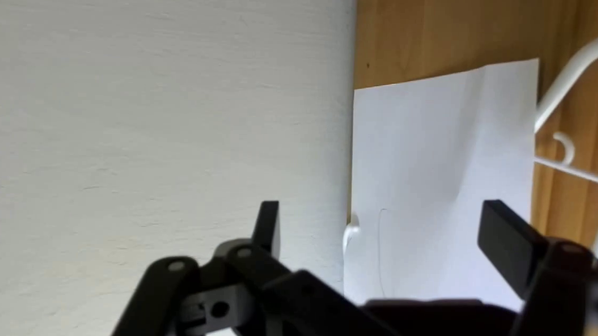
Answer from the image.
Of the spot at pixel (513,148) and the spot at pixel (140,288), which lies nearer to the camera? spot at pixel (140,288)
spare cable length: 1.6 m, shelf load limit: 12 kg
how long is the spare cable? 1.6 m
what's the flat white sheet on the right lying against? it's against a brown surface with a wood grain, next to a big pale painted surface.
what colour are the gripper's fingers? the gripper's fingers are black.
Compute the depth of the pale painted wall seen at (148,106) in camera coordinates. In cm, please. No need to be exact. Leave out the unit. 36
I need to know: is the spot at pixel (164,71) nearer the camera than the spot at pixel (459,181) is? no
What's the distance between the spot at pixel (337,39) and the pale painted wall seen at (148,106)? In cm, please. No need to be exact. Leave out the unit. 19
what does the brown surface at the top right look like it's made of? wood
